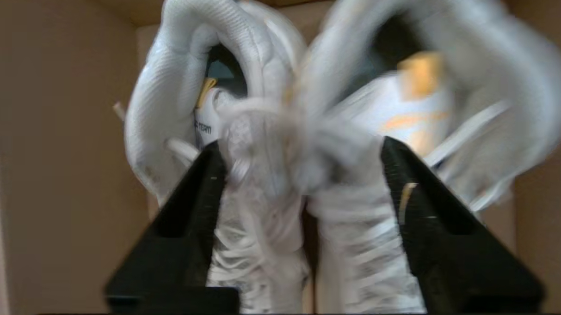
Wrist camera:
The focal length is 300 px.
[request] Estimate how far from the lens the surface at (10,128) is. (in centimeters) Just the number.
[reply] 18.6
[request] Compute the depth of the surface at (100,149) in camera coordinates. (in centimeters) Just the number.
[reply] 25.4
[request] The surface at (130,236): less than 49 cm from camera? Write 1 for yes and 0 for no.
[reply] 1
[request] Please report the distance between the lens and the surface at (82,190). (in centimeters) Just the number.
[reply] 23.4
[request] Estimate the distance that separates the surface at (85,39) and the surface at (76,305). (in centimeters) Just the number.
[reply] 21.0
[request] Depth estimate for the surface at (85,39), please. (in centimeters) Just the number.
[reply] 24.2
